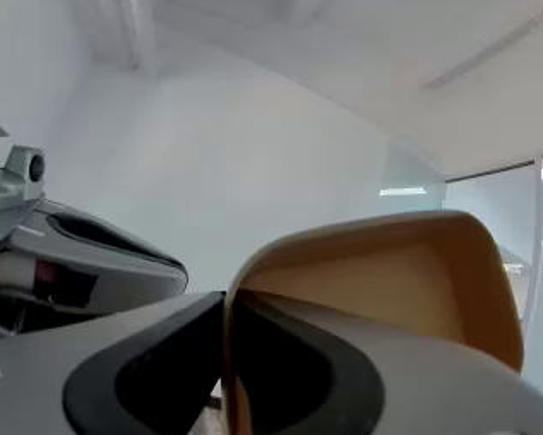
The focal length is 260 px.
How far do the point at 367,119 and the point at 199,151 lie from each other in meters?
1.487

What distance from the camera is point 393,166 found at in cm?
208.9

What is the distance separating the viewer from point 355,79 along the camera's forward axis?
2271mm

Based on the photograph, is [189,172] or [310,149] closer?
[189,172]

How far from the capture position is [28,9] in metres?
0.624

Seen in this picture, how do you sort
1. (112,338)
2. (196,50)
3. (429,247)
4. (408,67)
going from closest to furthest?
(112,338) < (429,247) < (196,50) < (408,67)

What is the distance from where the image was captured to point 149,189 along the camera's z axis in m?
1.523

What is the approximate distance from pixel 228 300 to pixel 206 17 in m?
2.605

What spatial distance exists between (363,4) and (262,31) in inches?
38.42

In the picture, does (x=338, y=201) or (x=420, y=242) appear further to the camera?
(x=338, y=201)

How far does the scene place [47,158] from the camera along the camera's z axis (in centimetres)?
131.9

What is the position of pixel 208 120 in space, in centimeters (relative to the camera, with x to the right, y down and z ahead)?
(-43.3, -66.7, 166.2)

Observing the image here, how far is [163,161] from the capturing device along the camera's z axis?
155.7cm

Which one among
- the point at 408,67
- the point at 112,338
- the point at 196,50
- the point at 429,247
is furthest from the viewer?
the point at 408,67

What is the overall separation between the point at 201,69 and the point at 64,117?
1.083 m

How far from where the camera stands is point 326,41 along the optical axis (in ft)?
7.185

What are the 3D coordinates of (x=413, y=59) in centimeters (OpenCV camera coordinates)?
(153.3, -154.6, 223.6)

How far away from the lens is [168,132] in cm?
157.6

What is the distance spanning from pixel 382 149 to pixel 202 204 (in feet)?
5.001

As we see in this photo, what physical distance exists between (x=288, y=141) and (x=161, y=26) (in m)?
1.436

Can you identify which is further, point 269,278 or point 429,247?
point 429,247

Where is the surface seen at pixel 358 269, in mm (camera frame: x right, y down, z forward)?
(48, 29, 144)

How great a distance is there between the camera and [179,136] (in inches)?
62.85
